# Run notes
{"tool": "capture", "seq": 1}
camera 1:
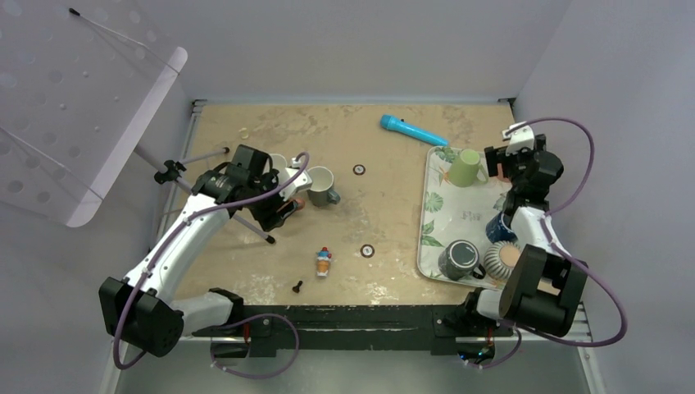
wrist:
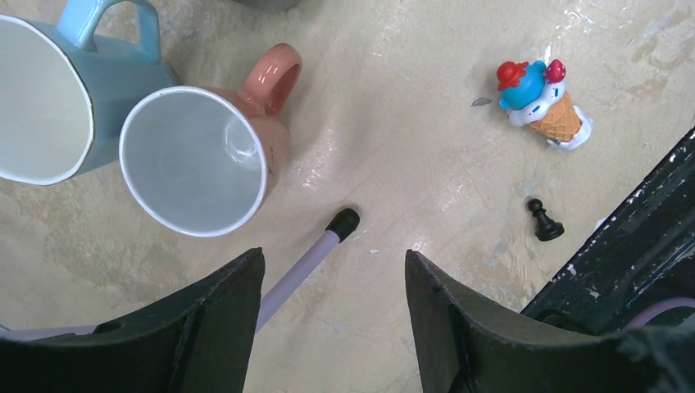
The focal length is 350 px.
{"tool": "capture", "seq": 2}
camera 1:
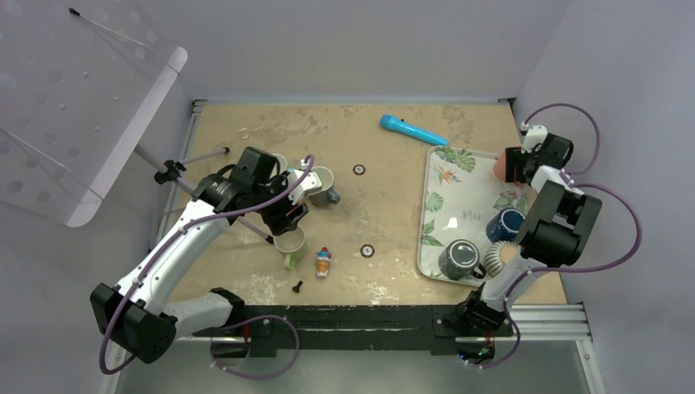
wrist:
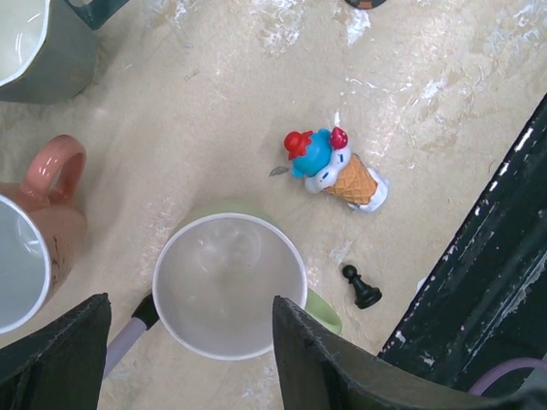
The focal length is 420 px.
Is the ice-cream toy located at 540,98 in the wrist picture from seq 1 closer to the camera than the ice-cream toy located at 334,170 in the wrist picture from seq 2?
Yes.
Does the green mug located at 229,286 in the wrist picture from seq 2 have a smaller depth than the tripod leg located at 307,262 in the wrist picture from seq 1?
No.
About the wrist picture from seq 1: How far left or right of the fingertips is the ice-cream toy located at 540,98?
12.8 cm right.
